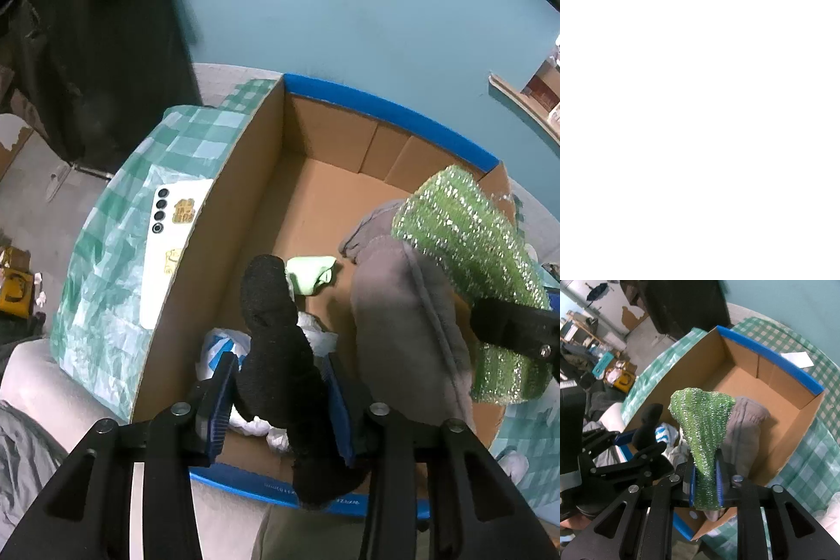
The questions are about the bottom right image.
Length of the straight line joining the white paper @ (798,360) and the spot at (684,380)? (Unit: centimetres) approx. 69.2 cm
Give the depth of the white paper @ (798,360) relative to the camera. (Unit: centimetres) approx. 53.6 cm
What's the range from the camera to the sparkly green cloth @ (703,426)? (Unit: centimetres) approx. 9.7 cm
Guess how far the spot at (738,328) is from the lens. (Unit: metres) approx. 0.700 m
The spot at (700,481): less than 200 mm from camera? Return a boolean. true
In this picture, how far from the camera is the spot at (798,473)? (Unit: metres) approx. 0.201 m
